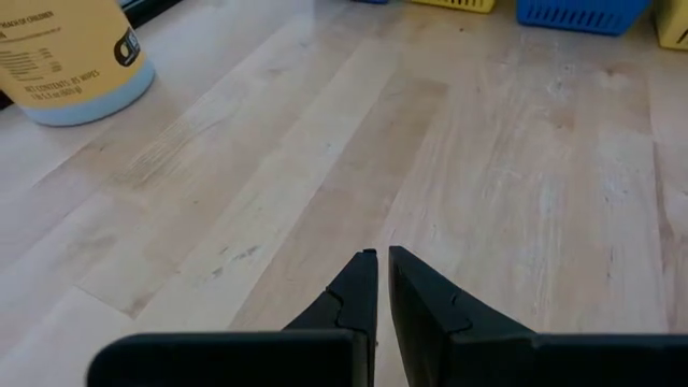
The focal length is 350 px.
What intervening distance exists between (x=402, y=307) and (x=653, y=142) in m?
0.240

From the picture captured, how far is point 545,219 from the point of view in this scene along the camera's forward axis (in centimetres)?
19.4

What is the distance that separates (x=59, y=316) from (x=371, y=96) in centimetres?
24.1

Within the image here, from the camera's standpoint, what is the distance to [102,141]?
0.871ft

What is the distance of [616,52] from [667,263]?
0.679ft

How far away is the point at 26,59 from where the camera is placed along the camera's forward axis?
9.21 inches

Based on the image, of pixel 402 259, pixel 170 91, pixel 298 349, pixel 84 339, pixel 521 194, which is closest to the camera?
pixel 298 349

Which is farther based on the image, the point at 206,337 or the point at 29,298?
the point at 29,298

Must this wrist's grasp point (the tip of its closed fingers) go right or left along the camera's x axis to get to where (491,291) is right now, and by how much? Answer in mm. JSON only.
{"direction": "right", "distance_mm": 61}

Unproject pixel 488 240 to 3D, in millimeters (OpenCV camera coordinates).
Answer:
(77, 23, 189)

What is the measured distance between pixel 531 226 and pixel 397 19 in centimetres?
25.9

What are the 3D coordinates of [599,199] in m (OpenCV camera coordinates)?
(0.147, 0.001, 0.200)

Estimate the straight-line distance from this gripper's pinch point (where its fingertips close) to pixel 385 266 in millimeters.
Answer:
71

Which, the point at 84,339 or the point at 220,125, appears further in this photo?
the point at 220,125

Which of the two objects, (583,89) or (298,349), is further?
(583,89)

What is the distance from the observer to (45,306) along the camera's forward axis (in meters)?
0.182

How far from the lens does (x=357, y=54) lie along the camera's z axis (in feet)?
1.040

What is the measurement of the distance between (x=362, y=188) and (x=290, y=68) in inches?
6.14

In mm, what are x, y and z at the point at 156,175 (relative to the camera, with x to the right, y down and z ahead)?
(-131, -15, 238)

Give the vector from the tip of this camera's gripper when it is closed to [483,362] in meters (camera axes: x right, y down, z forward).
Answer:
(0.008, 0.003, -0.063)

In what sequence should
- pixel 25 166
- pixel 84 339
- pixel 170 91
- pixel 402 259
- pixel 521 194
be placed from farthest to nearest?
pixel 170 91, pixel 25 166, pixel 521 194, pixel 84 339, pixel 402 259

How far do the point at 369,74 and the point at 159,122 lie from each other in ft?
0.574

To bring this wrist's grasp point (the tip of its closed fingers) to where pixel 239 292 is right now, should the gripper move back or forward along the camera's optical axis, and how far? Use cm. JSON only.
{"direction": "forward", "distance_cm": 7.1}

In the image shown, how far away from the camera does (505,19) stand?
13.35 inches

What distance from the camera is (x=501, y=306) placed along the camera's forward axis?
16.6 centimetres

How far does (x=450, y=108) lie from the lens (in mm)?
261

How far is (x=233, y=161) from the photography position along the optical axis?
0.241 m
